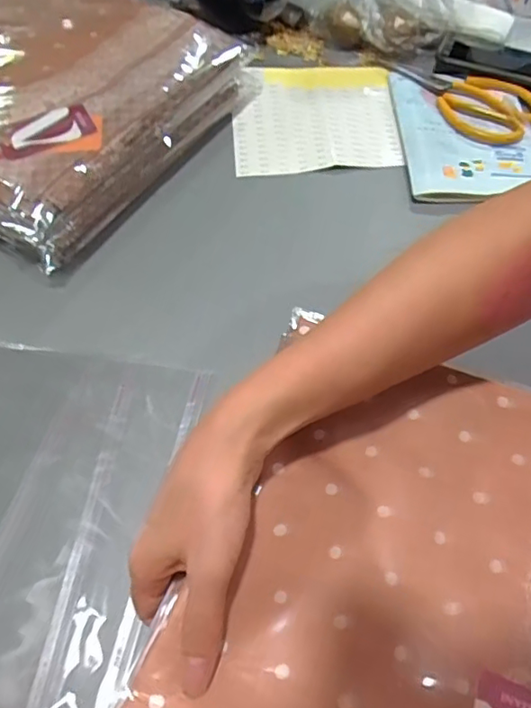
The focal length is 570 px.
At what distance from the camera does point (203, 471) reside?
0.288 metres

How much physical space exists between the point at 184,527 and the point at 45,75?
18.69 inches

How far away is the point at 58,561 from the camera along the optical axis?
0.382 meters

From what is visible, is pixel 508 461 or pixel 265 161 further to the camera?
pixel 265 161

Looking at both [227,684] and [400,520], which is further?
[400,520]

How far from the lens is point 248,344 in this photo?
2.153ft

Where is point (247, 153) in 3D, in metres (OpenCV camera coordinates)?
(-0.019, -0.211, 0.584)

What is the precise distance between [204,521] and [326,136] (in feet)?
1.434

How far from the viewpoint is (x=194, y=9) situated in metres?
0.680

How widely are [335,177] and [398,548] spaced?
0.371m

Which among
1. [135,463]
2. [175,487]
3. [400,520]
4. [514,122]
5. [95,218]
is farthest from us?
[514,122]

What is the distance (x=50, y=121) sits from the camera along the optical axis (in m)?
0.495

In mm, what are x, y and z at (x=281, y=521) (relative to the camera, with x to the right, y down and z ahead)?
(9, 96, 334)

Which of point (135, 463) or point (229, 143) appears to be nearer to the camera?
point (135, 463)

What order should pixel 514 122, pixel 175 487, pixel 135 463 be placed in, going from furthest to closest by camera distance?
1. pixel 514 122
2. pixel 135 463
3. pixel 175 487

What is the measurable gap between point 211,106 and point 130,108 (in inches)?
4.57

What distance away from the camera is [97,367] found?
0.450m

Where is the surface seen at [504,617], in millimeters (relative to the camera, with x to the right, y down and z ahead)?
(131, 144, 318)

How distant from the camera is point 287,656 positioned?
1.005ft

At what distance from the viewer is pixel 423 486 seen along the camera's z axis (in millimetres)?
348

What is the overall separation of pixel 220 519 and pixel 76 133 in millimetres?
365

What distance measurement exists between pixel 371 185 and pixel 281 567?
394 mm

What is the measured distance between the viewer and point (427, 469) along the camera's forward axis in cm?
35.3
